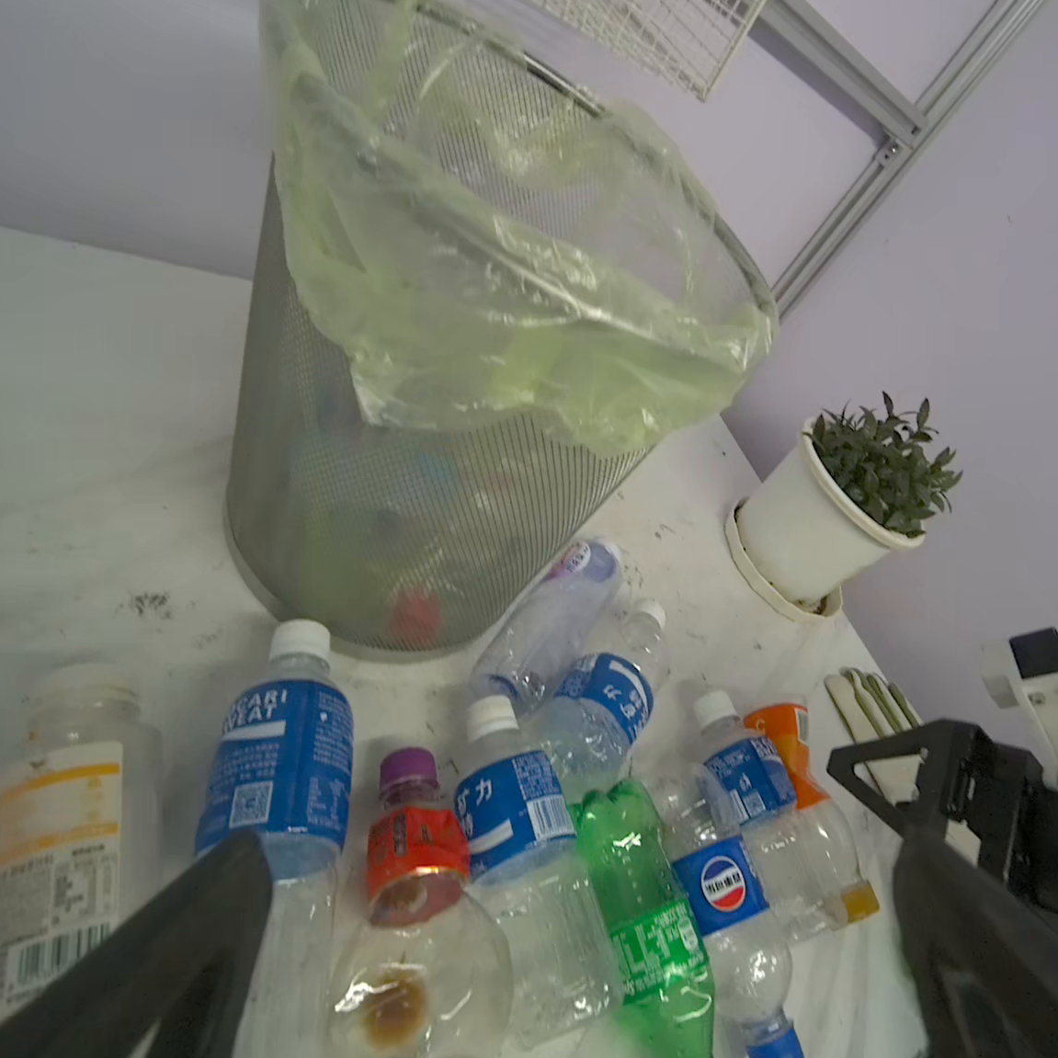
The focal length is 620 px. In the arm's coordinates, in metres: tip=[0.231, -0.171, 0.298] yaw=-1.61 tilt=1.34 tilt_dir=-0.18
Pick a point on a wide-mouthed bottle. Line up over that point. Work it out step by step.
Wide-mouthed bottle: at (55, 811)
Where the gripper would land: below the picture
Offset right in the picture ≈ -0.105 m
Offset up in the picture ≈ 0.071 m
Picture right, in the arm's axes = (cos(yaw), sin(yaw)) = (cos(-1.61), sin(-1.61)) = (-0.039, -0.999)
Picture up, in the arm's axes = (-sin(yaw), cos(yaw)) = (0.999, -0.039)
Move = offset right × picture right + offset up × picture up = -0.105 × (-0.039, -0.999) + 0.071 × (0.999, -0.039) = (0.075, 0.102) m
Target = tip + move = (0.231, -0.171) + (0.075, 0.102) = (0.306, -0.069) m
Length of the move = √(0.075² + 0.102²) = 0.127 m
Lined up before the move (within 0.02 m)? 0.127 ≥ 0.02, so no
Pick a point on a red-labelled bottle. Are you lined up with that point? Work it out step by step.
Red-labelled bottle: at (414, 846)
Where the gripper would land: below the picture
Offset right in the picture ≈ 0.038 m
Offset up in the picture ≈ 0.087 m
Picture right, in the arm's axes = (cos(yaw), sin(yaw)) = (cos(-1.61), sin(-1.61)) = (-0.039, -0.999)
Picture up, in the arm's axes = (-sin(yaw), cos(yaw)) = (0.999, -0.039)
Move = offset right × picture right + offset up × picture up = 0.038 × (-0.039, -0.999) + 0.087 × (0.999, -0.039) = (0.085, -0.041) m
Target = tip + move = (0.231, -0.171) + (0.085, -0.041) = (0.316, -0.212) m
Length of the move = √(0.085² + (-0.041)²) = 0.094 m
Lined up (within 0.02 m)? 0.094 ≥ 0.02, so no
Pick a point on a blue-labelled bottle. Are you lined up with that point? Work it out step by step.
Blue-labelled bottle: at (285, 765)
Where the gripper would land: below the picture
Offset right in the picture ≈ -0.031 m
Offset up in the picture ≈ 0.103 m
Picture right, in the arm's axes = (cos(yaw), sin(yaw)) = (cos(-1.61), sin(-1.61)) = (-0.039, -0.999)
Picture up, in the arm's axes = (-sin(yaw), cos(yaw)) = (0.999, -0.039)
Move = offset right × picture right + offset up × picture up = -0.031 × (-0.039, -0.999) + 0.103 × (0.999, -0.039) = (0.104, 0.027) m
Target = tip + move = (0.231, -0.171) + (0.104, 0.027) = (0.335, -0.144) m
Length of the move = √(0.104² + 0.027²) = 0.107 m
Lined up (within 0.02 m)? 0.107 ≥ 0.02, so no
